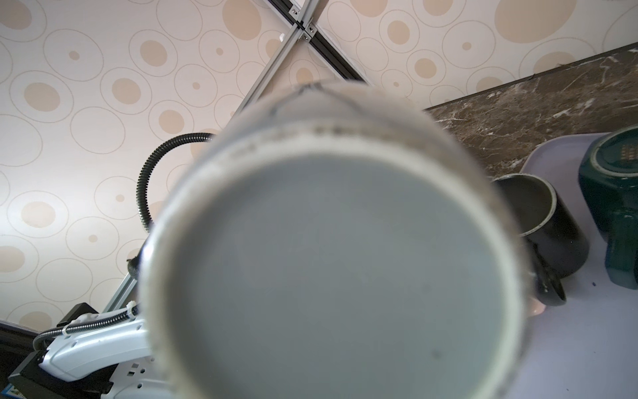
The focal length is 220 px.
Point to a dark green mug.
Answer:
[615,214]

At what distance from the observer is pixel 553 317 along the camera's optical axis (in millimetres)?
241

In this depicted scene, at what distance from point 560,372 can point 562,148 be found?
27.0 cm

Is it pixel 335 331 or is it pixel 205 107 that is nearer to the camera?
pixel 335 331

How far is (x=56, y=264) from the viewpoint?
54.0 cm

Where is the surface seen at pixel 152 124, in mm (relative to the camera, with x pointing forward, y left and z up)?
(580, 434, 179)

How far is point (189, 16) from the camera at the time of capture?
58.5cm

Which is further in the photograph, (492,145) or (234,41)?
(234,41)

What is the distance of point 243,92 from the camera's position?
648 millimetres

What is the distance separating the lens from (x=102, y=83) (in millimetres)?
537

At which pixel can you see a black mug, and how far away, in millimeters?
(546,234), 211 millimeters

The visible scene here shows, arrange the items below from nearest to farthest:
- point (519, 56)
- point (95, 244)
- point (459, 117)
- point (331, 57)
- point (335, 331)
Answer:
1. point (335, 331)
2. point (519, 56)
3. point (459, 117)
4. point (95, 244)
5. point (331, 57)

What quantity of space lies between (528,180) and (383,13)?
0.492 metres

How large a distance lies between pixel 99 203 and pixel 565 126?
953 millimetres

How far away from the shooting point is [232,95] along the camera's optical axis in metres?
0.639

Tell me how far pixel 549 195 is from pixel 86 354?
0.515 m

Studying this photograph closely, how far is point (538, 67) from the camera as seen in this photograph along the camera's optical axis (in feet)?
1.425

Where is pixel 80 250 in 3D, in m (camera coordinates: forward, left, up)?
(0.553, 0.594, -0.122)

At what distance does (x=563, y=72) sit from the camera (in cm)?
37.7
